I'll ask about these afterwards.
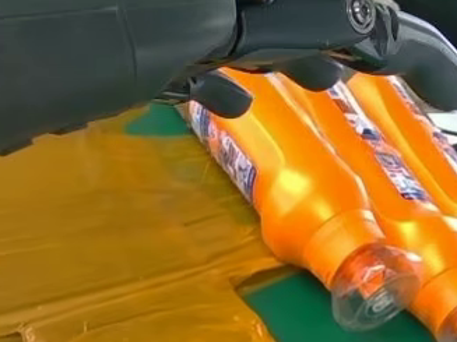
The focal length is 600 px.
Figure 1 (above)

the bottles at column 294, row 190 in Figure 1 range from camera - 40.1 cm.
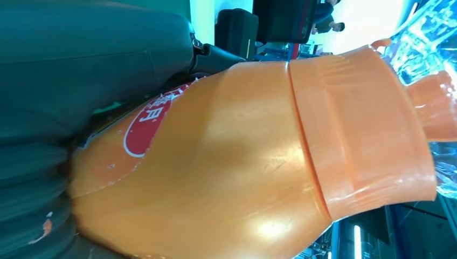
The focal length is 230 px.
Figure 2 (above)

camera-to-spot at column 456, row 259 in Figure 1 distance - 39.8 cm.
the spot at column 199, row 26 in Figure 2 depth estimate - 71.5 cm.
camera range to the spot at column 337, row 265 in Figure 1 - 37.2 cm.
